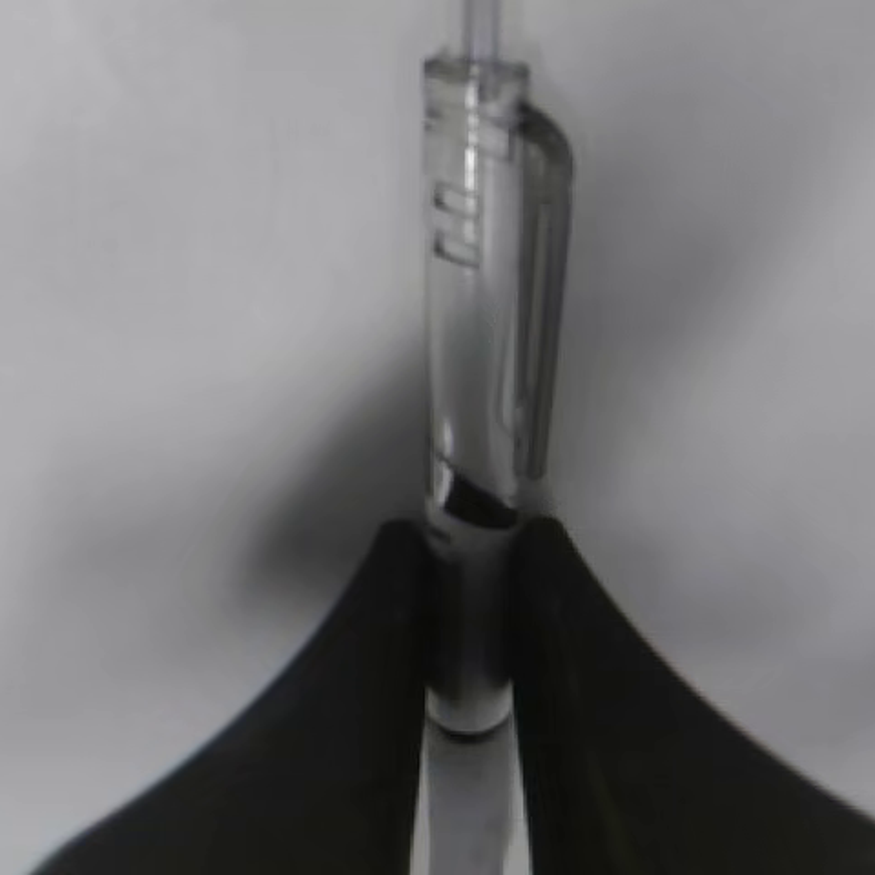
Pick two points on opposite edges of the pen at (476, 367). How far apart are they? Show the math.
Physical size: about 1.5 cm
Edge pixels: (429, 367), (555, 367)
Size in the image = 555 - 429 = 126 px
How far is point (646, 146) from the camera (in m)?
0.10
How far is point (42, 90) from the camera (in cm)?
9.1
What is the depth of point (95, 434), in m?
0.11
